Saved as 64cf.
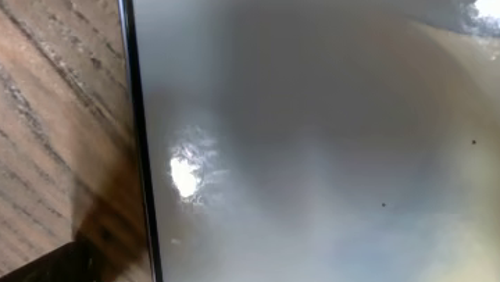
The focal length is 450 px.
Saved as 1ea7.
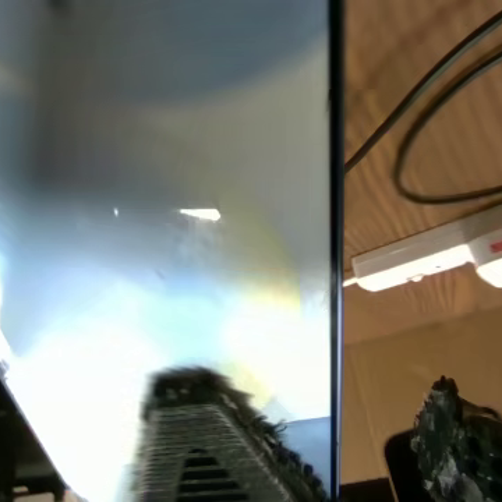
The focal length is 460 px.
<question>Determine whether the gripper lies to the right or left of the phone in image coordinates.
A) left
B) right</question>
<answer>B</answer>
